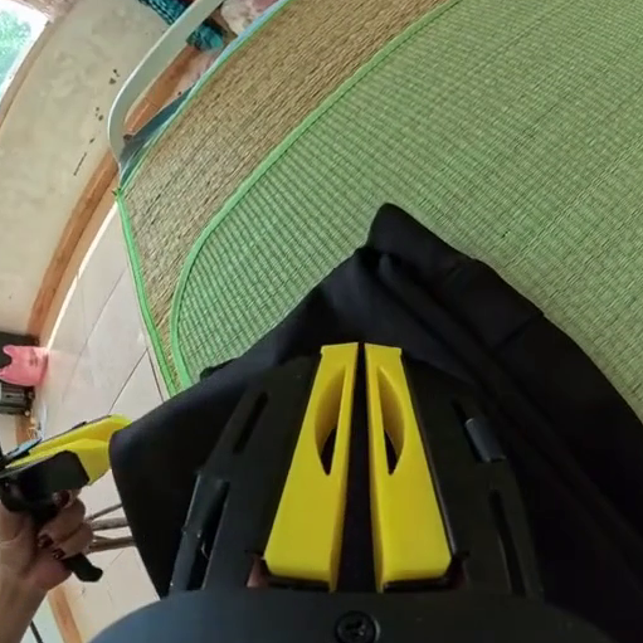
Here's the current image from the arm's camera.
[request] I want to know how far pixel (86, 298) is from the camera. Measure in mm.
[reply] 2269
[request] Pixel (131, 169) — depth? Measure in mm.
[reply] 567
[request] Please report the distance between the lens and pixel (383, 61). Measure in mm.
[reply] 309
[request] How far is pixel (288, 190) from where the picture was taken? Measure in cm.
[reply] 32.3
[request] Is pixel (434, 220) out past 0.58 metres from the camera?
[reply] No
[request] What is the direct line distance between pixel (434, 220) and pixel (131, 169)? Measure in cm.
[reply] 57.5
